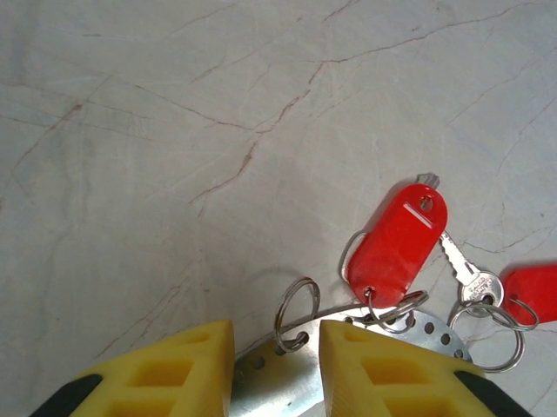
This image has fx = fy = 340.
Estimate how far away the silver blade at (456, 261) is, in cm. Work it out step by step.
Actual size: about 2.0 cm
Edges: (440, 242), (473, 280)
Size in the image = sqrt((473 - 440)^2 + (280 - 242)^2) = 50 px
Distance = focal length * actual size / size in the image = 340 * 2.0 / 50 = 13.6 cm
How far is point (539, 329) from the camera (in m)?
0.136
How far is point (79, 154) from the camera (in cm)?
10.2
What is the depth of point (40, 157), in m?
0.100
